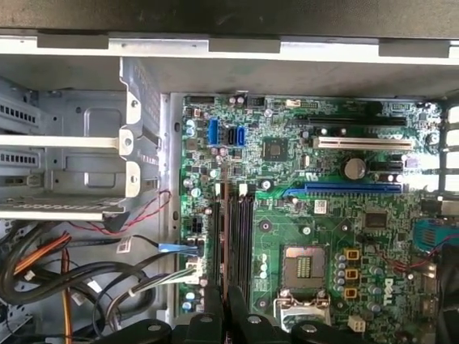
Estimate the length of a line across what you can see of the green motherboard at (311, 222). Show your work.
Physical span ≈ 22.1 cm
Opposite edges: (181, 217), (413, 227)
Span in pixels = √((413 - 181)² + (227 - 217)²) = 232 px
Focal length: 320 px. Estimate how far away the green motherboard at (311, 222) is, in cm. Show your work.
Depth = focal length × physical span / span in pixels = 320 × 22.1 / 232 = 30.5 cm
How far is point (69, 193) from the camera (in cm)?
31.1
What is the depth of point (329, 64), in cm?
21.6
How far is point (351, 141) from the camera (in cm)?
28.1
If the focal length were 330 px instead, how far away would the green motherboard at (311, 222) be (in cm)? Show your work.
Depth = focal length × physical span / span in pixels = 330 × 22.1 / 232 = 31.4 cm
